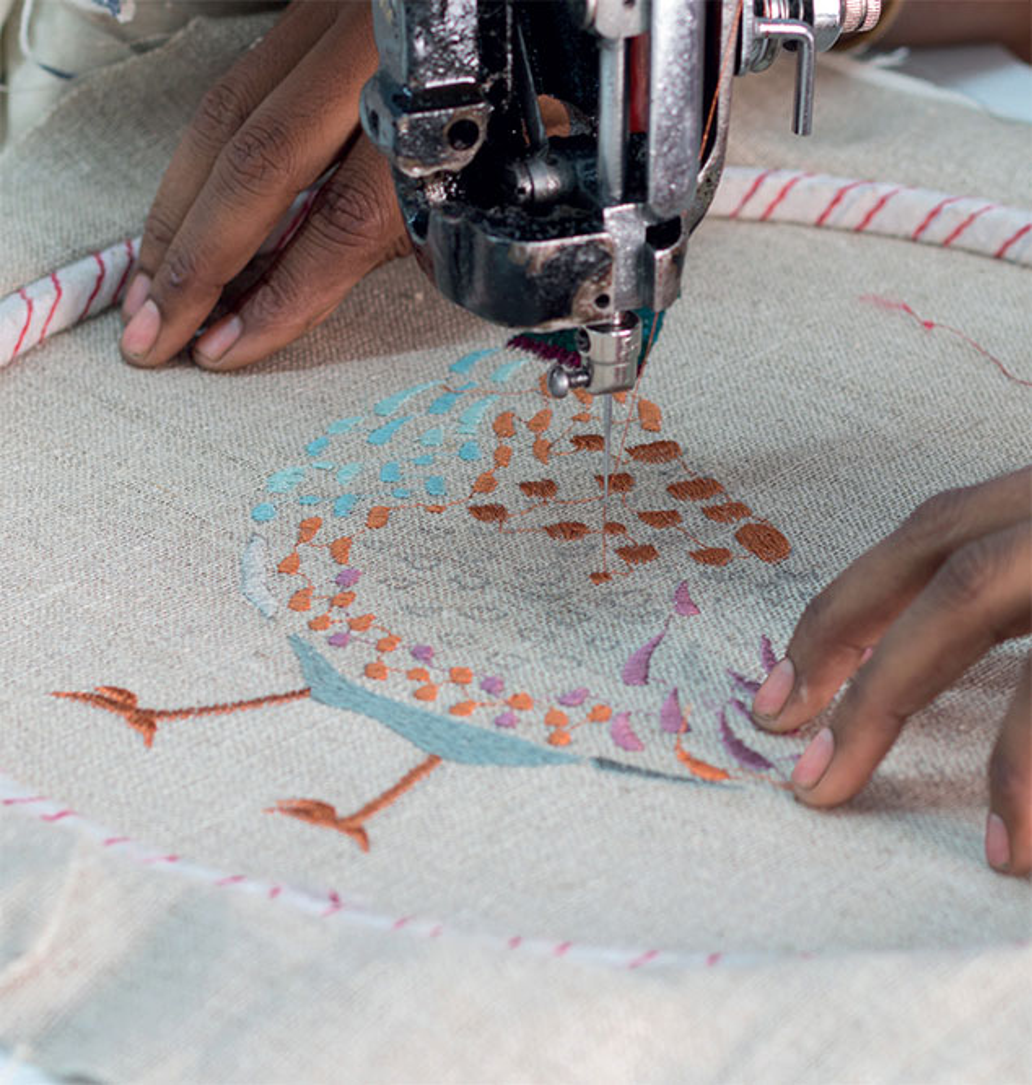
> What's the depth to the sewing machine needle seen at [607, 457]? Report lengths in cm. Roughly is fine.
49
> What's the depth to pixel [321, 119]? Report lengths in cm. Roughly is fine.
57
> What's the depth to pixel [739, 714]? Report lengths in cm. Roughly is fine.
46
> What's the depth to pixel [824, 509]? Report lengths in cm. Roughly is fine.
52
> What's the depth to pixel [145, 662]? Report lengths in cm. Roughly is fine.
48
